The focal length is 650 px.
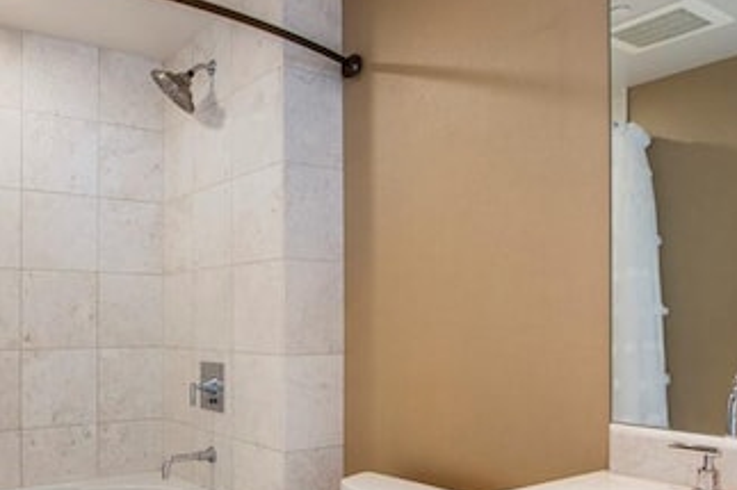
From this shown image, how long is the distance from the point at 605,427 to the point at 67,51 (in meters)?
2.49

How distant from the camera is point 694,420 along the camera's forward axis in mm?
1511

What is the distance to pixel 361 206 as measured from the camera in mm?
2300

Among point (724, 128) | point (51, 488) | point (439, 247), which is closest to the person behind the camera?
point (724, 128)

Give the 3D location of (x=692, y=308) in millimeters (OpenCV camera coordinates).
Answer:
(690, 151, 1567)

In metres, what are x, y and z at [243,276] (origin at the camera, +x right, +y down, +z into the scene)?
(-0.48, 0.12, 2.36)

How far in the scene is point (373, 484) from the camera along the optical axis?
1897mm

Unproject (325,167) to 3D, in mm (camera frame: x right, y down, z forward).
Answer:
(-170, -267, 2344)

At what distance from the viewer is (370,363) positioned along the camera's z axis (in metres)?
2.22

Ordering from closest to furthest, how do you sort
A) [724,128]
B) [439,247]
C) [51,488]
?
1. [724,128]
2. [439,247]
3. [51,488]

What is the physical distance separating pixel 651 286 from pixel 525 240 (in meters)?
0.32

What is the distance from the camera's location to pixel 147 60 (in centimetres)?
295

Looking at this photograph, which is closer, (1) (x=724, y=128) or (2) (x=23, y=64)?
(1) (x=724, y=128)

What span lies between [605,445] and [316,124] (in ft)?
4.50

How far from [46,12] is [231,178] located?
0.97 m

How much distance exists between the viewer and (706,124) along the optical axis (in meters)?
1.59

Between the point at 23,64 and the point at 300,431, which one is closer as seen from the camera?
the point at 300,431

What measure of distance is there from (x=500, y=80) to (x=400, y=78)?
396mm

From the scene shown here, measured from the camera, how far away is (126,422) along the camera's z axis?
271cm

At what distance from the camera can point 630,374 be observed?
63.1 inches

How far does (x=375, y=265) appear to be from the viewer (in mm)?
2229

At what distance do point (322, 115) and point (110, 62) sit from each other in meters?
1.15
